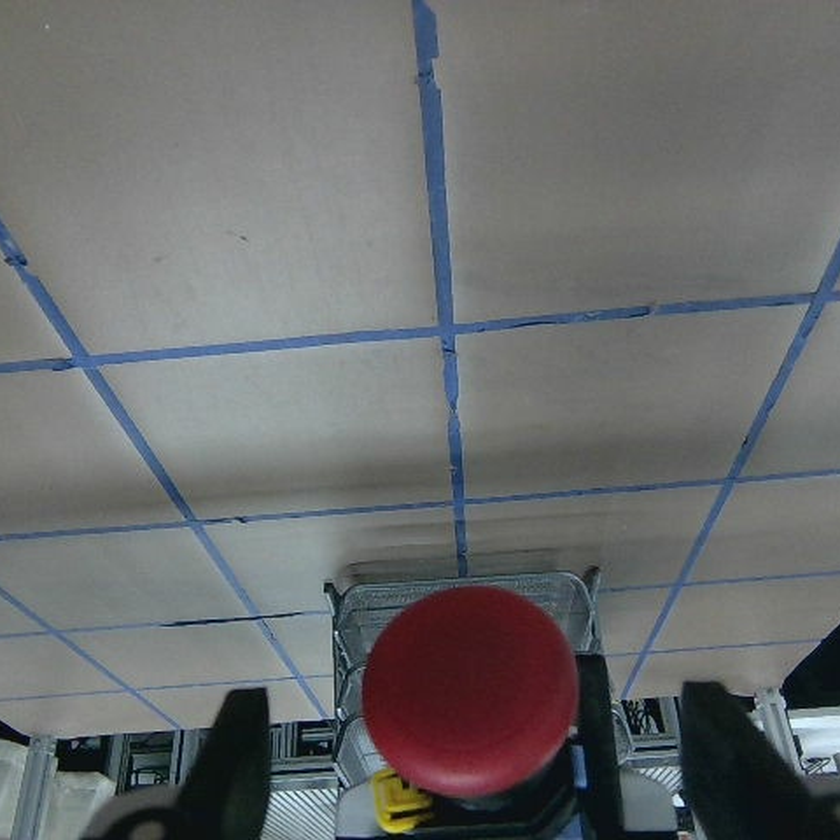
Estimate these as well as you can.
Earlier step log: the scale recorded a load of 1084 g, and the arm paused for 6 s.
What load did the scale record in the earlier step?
The scale recorded a load of 1084 g.
How far would my fingertips travel in a straight line to get to the red cap at 469,679 in centimetres? Roughly is fine. Number only.
2
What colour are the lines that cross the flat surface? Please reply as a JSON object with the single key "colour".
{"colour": "blue"}
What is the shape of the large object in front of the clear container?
The object has a rounded, nearly circular shape.
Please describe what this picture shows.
The picture shows a pale brown surface marked with a grid of blue lines, with a clear container, a round red object and a small yellow item near the bottom, between two dark, blurred gripper fingers.
